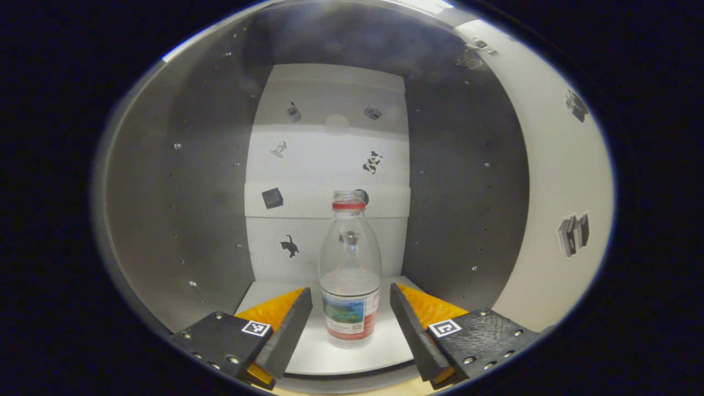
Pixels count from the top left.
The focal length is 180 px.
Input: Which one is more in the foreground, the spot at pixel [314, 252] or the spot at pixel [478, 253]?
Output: the spot at pixel [478, 253]
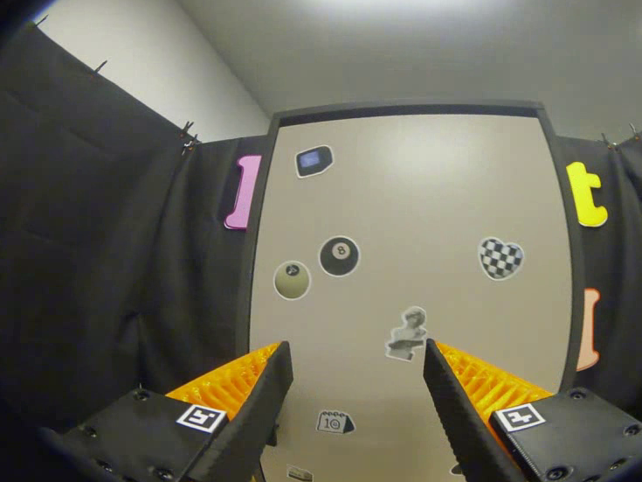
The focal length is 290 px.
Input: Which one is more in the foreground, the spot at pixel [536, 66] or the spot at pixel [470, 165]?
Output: the spot at pixel [470, 165]
